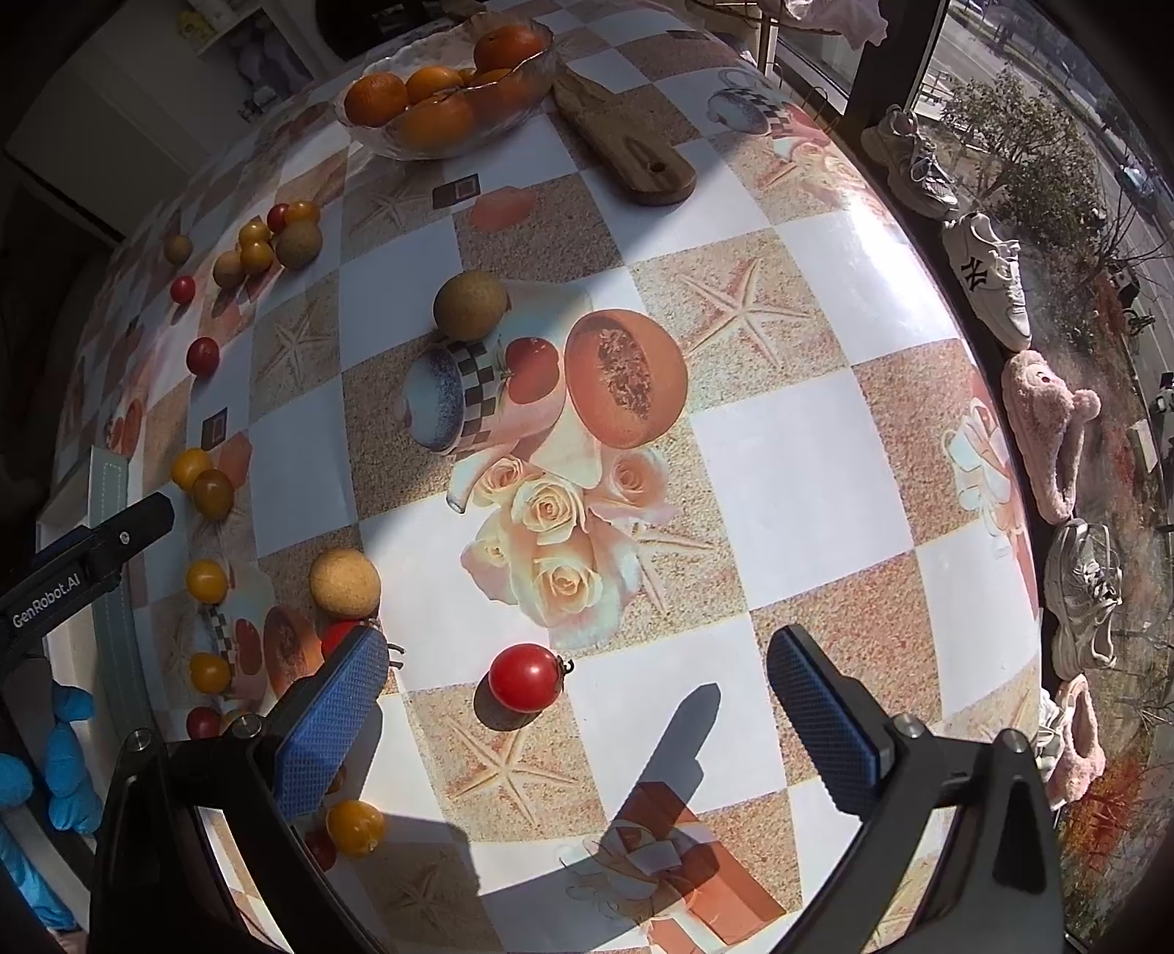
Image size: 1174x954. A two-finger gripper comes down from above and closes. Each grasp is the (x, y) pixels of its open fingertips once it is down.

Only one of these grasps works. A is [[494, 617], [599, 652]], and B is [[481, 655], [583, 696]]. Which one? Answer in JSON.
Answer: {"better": "B", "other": "slips"}

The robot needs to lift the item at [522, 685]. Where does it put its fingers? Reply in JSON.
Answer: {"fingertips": [[487, 621], [580, 724]]}

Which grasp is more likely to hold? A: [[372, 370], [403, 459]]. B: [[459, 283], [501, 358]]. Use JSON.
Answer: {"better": "B", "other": "misses"}

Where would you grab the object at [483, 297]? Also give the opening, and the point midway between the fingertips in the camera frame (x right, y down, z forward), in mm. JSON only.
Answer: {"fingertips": [[456, 265], [509, 382]], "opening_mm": 63, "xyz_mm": [-36, -68, 156]}

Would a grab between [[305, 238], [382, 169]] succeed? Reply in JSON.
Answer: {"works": false, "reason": "finger_hits_object"}

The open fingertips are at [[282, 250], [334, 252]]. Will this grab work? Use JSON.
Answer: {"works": true}

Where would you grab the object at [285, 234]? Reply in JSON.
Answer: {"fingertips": [[268, 283], [347, 221]]}

